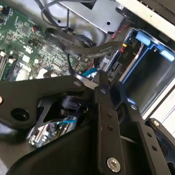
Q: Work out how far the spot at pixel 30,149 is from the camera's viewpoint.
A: 2.9 inches
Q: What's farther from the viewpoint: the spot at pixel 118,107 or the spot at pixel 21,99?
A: the spot at pixel 118,107
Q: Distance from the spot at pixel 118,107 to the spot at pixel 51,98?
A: 2.2 inches
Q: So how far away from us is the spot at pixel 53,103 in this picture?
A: 4.2 inches
